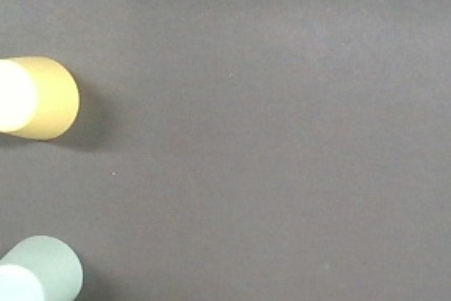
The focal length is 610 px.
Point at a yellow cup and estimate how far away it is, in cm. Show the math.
Pixel: (25, 97)
Edges: (23, 58), (23, 136)
Apparent span = 136 - 58 = 78 px
True span ≈ 6.3 cm
Depth = focal length * true span / apparent span = 610 * 6.3 / 78 = 49.3 cm
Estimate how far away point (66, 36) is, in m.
0.55
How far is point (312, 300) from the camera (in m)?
0.60
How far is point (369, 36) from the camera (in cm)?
54.8
